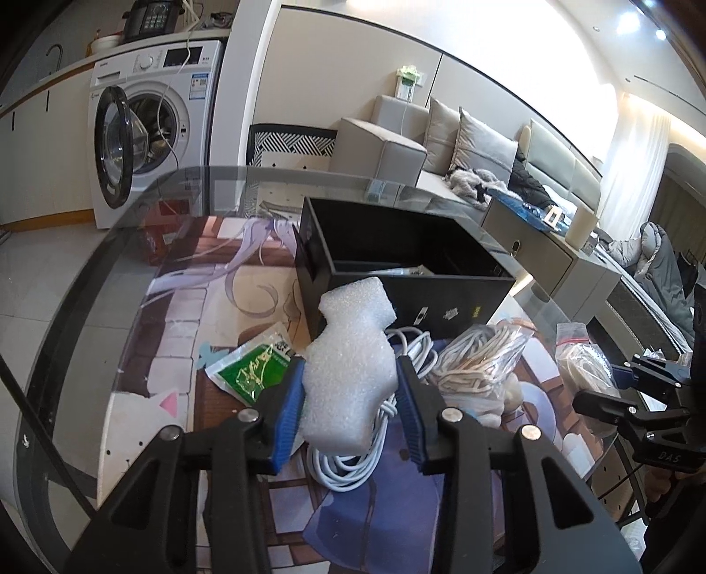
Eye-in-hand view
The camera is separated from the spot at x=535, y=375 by 23 cm.
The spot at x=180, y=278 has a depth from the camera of 22 cm.
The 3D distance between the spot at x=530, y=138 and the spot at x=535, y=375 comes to 219 cm.
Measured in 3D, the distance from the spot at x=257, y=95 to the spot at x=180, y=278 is 151 cm.
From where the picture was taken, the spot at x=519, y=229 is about 76 cm away.
